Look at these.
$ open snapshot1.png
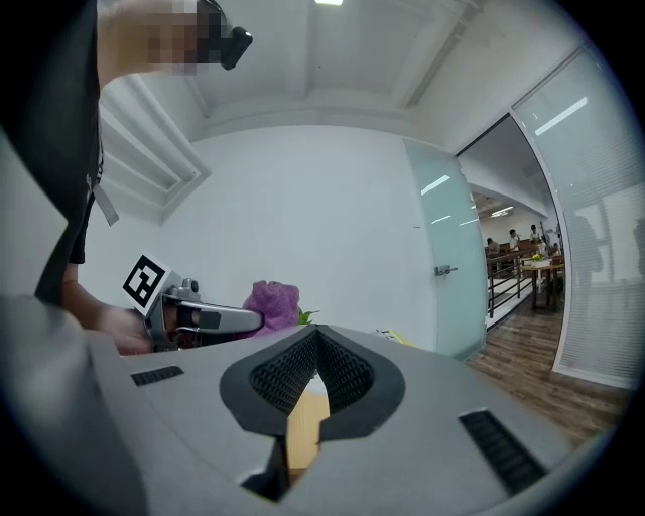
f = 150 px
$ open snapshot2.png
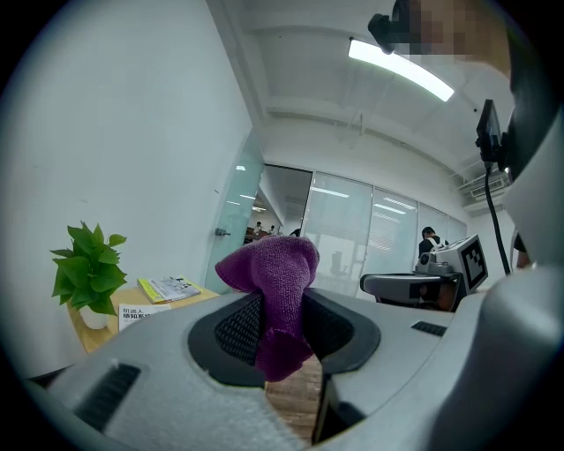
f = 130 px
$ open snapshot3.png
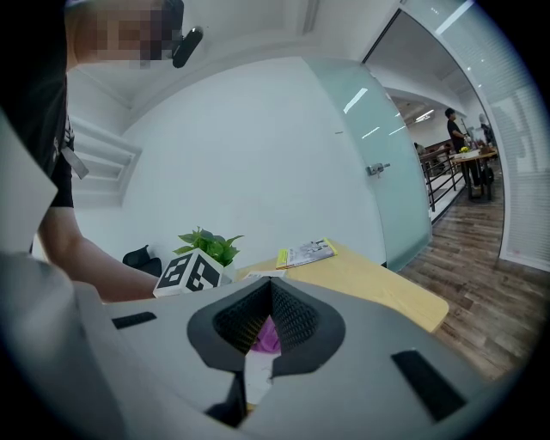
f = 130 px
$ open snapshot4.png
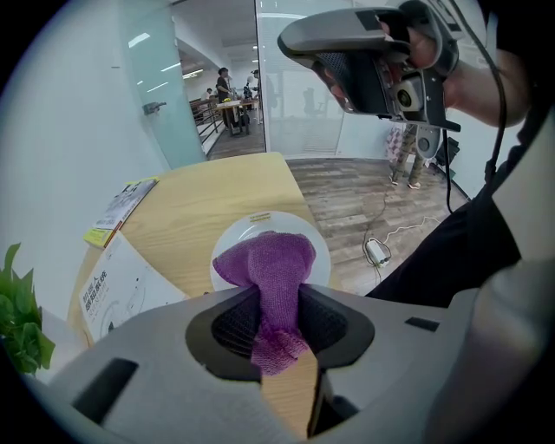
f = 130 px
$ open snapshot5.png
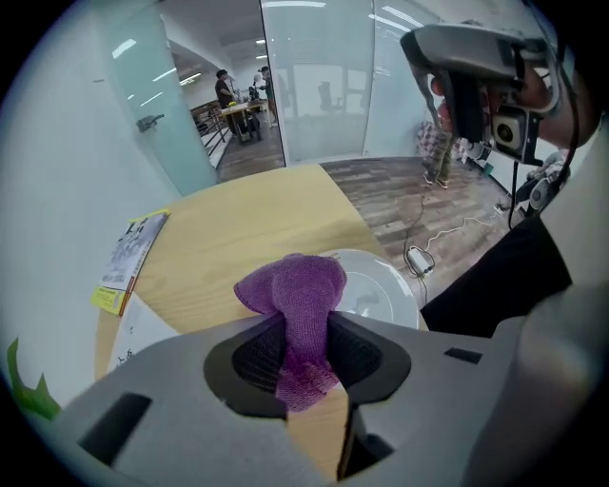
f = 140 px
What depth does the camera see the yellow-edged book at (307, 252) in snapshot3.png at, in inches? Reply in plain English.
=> Depth: 23.1 inches.
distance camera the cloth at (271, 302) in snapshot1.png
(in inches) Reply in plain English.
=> Close to 7.3 inches.
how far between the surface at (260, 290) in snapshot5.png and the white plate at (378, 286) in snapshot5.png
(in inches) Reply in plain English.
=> Looks like 5.3 inches.
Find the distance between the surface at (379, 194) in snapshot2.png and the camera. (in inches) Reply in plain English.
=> It's 82.3 inches away.
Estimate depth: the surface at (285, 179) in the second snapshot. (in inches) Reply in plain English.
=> I'd say 109.1 inches.
